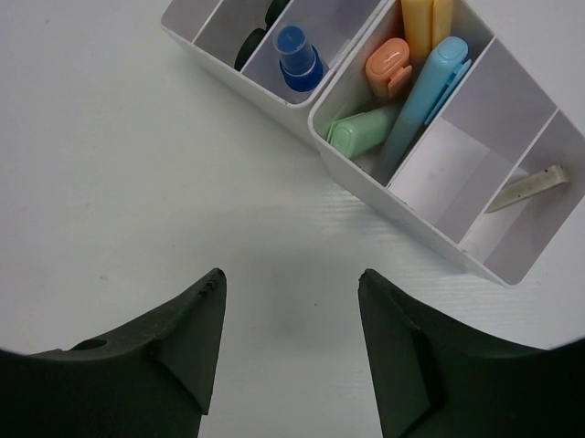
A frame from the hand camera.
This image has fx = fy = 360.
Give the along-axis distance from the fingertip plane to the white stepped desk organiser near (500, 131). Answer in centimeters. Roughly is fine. 12 centimeters
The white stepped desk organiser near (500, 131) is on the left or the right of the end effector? right
